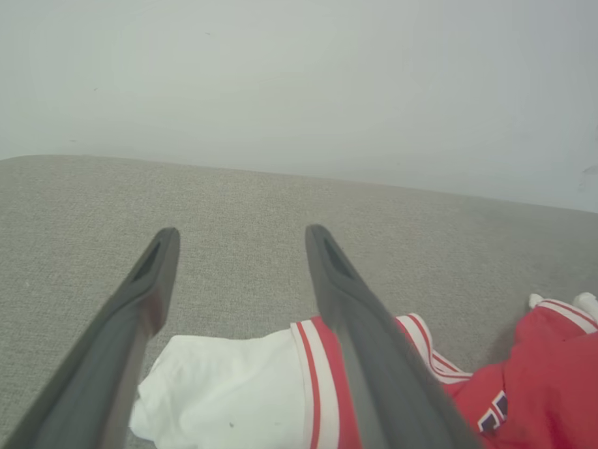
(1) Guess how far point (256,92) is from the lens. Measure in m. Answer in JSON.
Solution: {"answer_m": 0.573}
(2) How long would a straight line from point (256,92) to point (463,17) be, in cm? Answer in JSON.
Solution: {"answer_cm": 37.0}
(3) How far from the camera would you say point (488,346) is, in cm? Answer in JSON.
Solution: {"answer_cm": 28.5}
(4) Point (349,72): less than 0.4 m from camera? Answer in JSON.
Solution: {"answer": false}
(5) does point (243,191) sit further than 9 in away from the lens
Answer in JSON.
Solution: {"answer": true}
